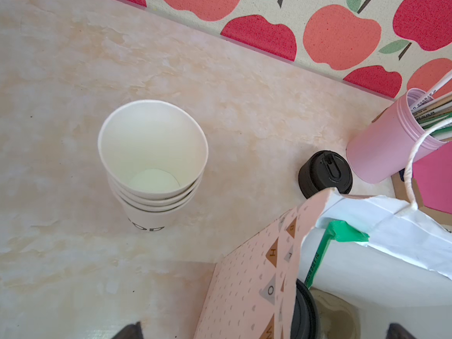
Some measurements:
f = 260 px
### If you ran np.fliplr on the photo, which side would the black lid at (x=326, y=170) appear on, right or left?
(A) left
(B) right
A

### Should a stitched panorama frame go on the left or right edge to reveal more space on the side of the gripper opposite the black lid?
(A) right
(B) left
B

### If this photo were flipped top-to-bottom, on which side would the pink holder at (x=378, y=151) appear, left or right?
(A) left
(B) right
B

